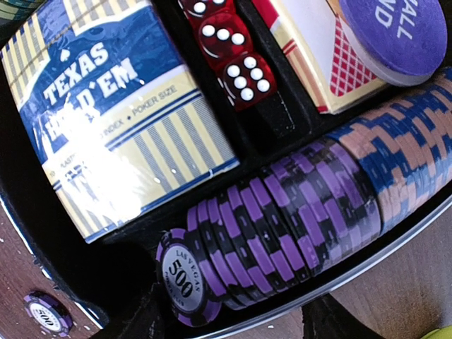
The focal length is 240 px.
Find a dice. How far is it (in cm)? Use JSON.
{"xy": [248, 81], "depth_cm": 7.1}
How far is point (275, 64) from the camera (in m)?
0.073
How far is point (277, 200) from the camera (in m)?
0.061
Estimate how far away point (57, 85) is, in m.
0.063
